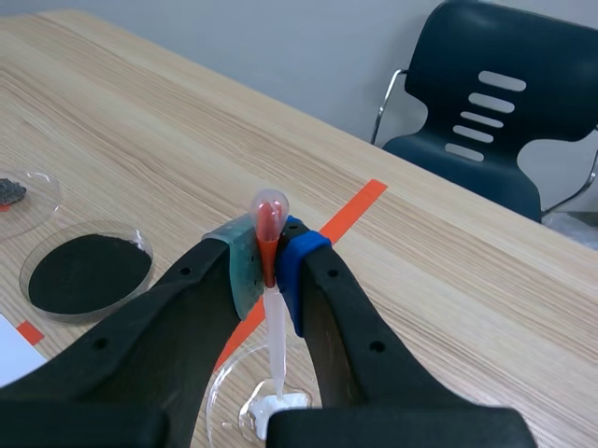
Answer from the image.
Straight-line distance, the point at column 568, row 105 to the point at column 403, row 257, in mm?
About 770 millimetres apart.

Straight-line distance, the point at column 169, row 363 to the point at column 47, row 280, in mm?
About 251 millimetres apart.

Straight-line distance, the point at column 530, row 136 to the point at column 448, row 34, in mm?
About 340 millimetres apart.

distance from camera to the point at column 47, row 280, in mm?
266 millimetres from the camera.

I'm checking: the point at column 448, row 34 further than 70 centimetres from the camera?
yes

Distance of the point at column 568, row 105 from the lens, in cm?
82.4 centimetres or so.

